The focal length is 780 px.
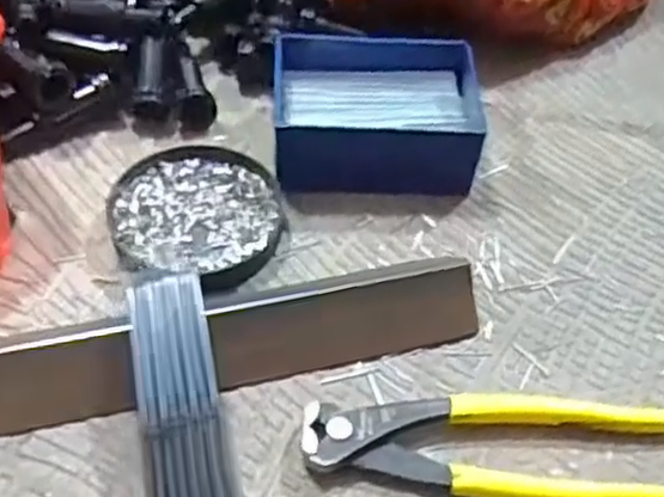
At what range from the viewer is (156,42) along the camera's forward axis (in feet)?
1.493

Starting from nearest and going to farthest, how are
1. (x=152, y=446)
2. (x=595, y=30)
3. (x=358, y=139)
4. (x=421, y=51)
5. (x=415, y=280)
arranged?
(x=152, y=446) → (x=415, y=280) → (x=358, y=139) → (x=421, y=51) → (x=595, y=30)

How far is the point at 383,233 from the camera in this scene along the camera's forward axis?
41.1 cm

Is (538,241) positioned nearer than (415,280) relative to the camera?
No

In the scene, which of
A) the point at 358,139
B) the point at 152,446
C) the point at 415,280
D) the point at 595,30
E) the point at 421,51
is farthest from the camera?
the point at 595,30

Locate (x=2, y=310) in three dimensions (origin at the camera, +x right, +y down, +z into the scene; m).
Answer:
(-0.151, 0.028, 0.368)

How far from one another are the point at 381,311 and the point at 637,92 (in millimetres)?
264

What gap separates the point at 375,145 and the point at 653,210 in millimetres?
165

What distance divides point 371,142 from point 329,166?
0.083 feet

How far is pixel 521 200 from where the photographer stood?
0.433 metres

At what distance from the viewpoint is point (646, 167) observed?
459 millimetres

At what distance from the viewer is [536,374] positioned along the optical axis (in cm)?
36.0

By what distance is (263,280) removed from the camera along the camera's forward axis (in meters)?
0.385

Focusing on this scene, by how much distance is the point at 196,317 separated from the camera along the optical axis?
334 millimetres

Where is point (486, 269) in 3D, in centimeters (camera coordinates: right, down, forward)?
(7.9, 1.1, 39.8)

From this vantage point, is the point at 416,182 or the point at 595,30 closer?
the point at 416,182

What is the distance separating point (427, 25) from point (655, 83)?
0.529ft

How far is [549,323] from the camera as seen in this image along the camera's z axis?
0.379m

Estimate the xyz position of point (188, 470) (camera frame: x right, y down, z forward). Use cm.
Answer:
(-5.5, 8.5, 30.4)

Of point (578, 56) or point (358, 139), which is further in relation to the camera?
point (578, 56)

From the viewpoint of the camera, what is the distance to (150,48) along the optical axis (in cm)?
45.3

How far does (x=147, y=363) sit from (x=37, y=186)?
5.90 inches

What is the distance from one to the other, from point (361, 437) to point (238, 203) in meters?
0.150
